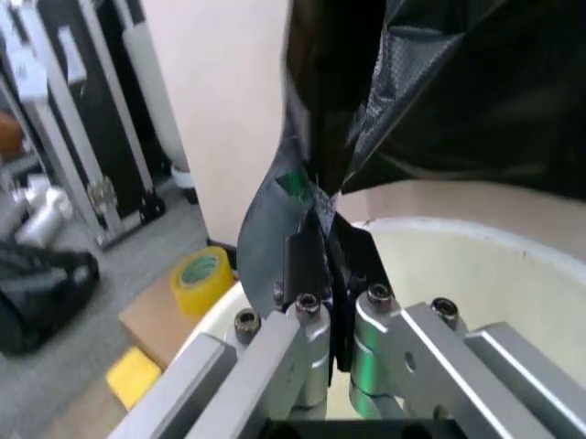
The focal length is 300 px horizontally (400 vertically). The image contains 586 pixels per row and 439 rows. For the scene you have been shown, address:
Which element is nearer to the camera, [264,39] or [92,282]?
[264,39]

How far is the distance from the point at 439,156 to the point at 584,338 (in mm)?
202

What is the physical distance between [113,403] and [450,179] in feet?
2.047

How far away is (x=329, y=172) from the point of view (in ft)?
0.404

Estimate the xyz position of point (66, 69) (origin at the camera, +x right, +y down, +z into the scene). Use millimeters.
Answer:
(-670, -346, 891)

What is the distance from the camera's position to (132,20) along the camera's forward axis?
120.3cm

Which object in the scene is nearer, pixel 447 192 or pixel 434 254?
pixel 434 254

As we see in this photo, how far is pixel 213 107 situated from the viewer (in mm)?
597

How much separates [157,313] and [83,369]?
7.92 inches

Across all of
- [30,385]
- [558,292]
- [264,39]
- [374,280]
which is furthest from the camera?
[30,385]

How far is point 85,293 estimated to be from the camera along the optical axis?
79.3 cm

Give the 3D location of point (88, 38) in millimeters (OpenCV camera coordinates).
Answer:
(-622, -426, 918)

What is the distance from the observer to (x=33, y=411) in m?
0.587

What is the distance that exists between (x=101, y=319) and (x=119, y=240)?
1.196 feet

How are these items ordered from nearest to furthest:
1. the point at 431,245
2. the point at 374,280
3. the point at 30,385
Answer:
1. the point at 374,280
2. the point at 431,245
3. the point at 30,385

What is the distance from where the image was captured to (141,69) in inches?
39.03

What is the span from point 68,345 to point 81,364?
9.5cm

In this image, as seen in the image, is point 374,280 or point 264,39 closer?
point 374,280

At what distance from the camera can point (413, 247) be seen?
227 mm

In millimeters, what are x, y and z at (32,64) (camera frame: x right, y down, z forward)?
(-728, -336, 842)

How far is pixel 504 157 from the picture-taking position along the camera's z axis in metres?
0.301

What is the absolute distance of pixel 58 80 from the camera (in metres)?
0.882

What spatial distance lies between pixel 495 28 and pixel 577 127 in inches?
3.78
